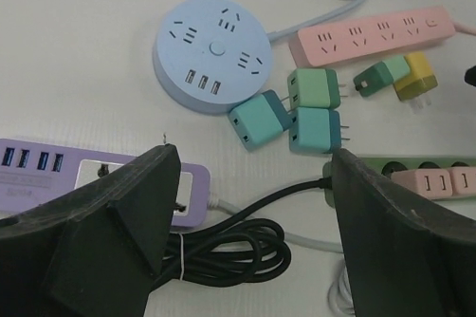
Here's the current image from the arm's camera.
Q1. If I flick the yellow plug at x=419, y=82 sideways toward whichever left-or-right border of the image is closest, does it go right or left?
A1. right

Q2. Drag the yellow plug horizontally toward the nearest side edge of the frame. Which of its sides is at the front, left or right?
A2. right

